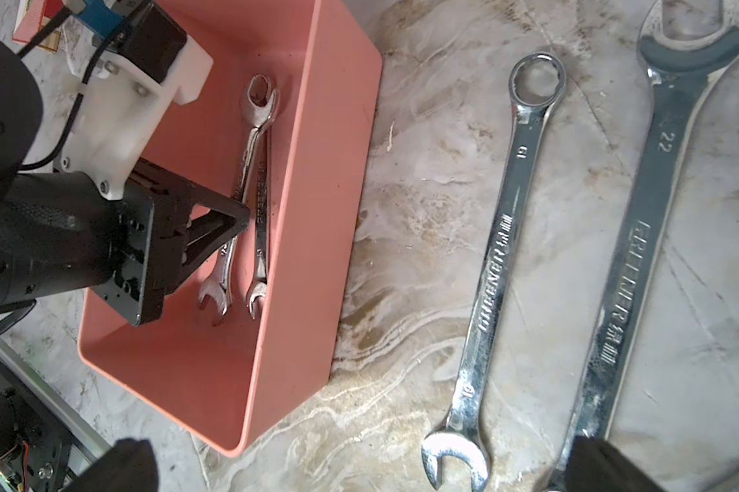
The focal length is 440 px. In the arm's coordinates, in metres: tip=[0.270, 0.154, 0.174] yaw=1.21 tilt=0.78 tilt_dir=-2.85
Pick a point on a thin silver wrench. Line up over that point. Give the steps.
Thin silver wrench: pixel (262, 95)
Spot straight below the gripper: (520, 352)
Error right in the picture ≈ -0.177 m
Error up in the picture ≈ 0.161 m
Picture right, in the arm's axes = (cos(yaw), sin(yaw)) = (cos(1.21), sin(1.21)) = (0.353, 0.936)
Picture up, in the arm's axes = (-sin(yaw), cos(yaw)) = (-0.936, 0.353)
Move = error right × picture right + error up × picture up = -0.177 × (0.353, 0.936) + 0.161 × (-0.936, 0.353) = (-0.213, -0.109) m
Goal = tip + move = (0.270, 0.154) + (-0.213, -0.109) = (0.057, 0.045) m
Distance to move = √((-0.213)² + (-0.109)²) = 0.239 m
Lined up already (within 0.02 m)? 0.239 ≥ 0.02, so no
